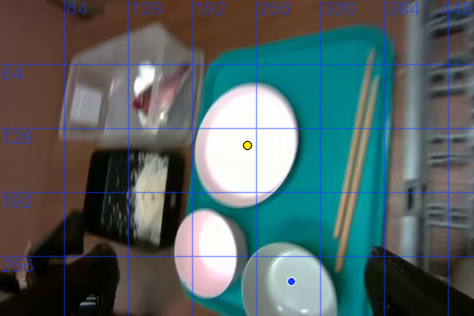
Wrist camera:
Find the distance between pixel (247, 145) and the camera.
441 millimetres

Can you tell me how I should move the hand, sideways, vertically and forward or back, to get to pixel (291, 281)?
65 millimetres right, 229 millimetres down, 197 millimetres forward

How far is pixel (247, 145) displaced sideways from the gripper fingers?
9 millimetres right

